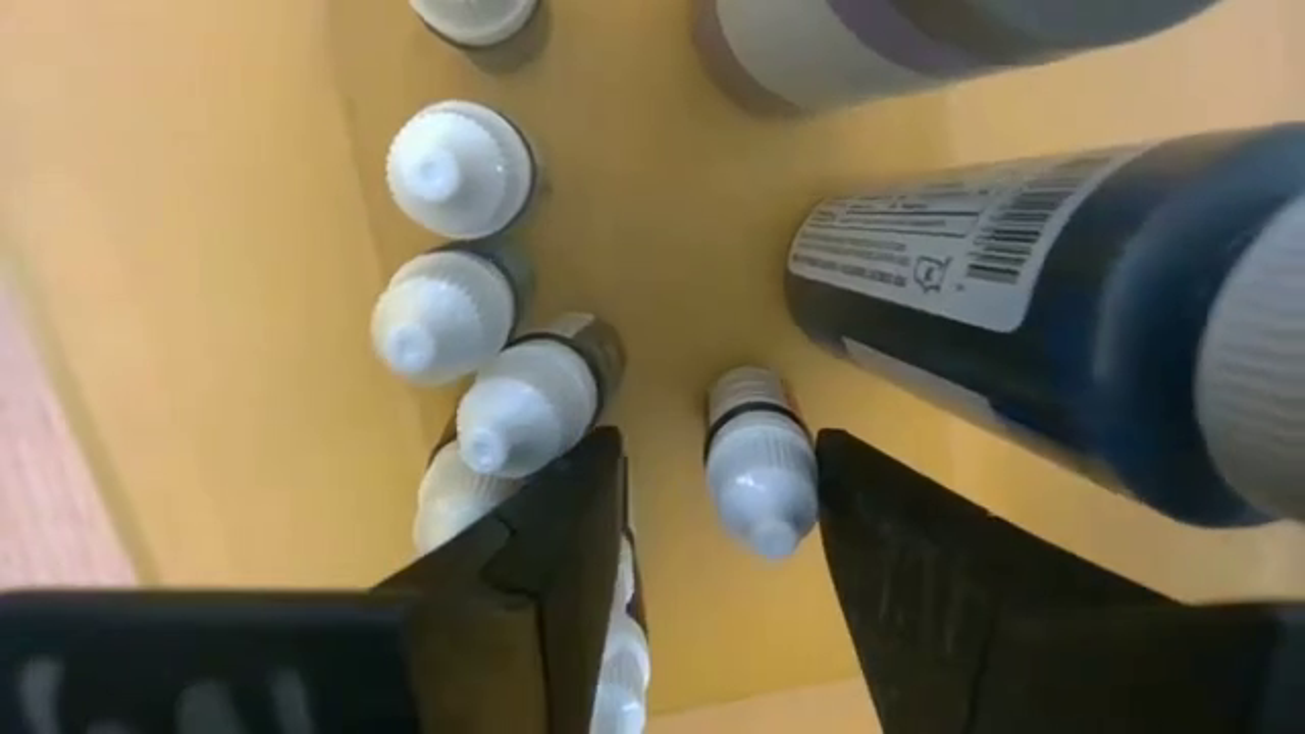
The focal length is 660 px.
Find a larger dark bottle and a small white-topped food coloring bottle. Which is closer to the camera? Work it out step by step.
Larger dark bottle: at (1020, 286), depth ≈ 6.4 cm
Small white-topped food coloring bottle: at (759, 459), depth ≈ 9.3 cm
Compare the depths: 6.4 < 9.3
Answer: larger dark bottle
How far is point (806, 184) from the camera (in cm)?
13.0
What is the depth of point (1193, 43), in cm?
13.3
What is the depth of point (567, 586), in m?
0.07
